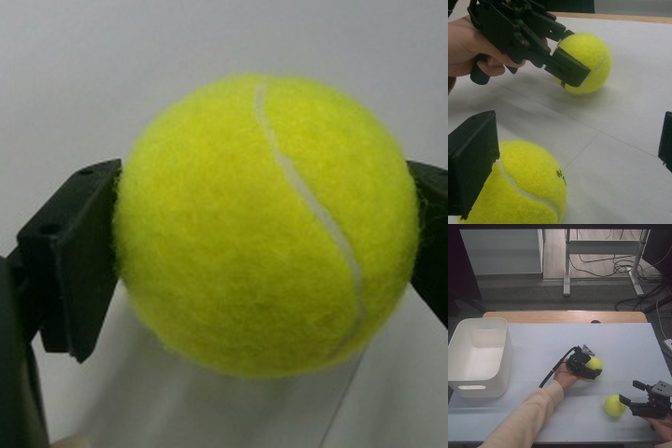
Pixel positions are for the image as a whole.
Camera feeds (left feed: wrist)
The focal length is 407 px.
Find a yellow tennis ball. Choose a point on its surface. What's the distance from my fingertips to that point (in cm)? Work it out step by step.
Where the fingertips would meet: pixel (250, 206), depth ≈ 10.8 cm
Yellow tennis ball: pixel (262, 224), depth ≈ 7.5 cm
Forward = object depth − fingertip depth = 7.5 − 10.8 = -3.3 cm
Right of the fingertips ≈ 0.1 cm
Down from the fingertips ≈ 0.5 cm
Total distance = √(forward² + right² + down²) = √((-3.3)² + 0.1² + 0.5²) = 3.3 cm
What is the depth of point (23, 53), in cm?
16.3
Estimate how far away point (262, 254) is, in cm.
7.5
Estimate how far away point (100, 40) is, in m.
0.17
